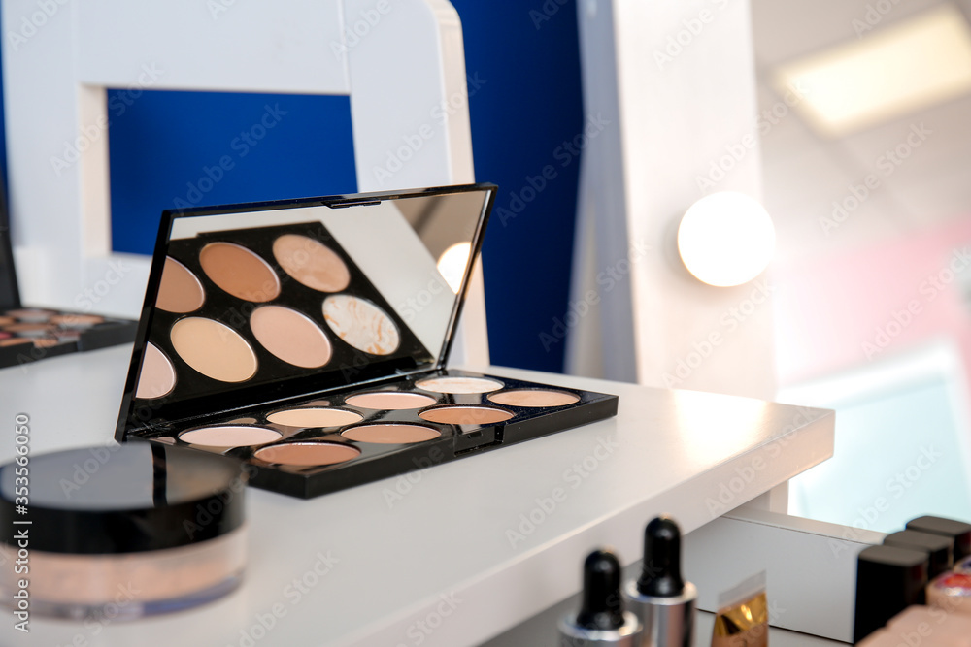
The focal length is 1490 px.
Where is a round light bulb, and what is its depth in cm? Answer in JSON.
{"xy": [726, 239], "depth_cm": 68.4}
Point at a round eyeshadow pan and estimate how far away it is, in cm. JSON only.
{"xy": [308, 454], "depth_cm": 43.7}
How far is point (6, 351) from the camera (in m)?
0.596
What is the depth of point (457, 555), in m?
0.383
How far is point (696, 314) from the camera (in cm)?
71.3
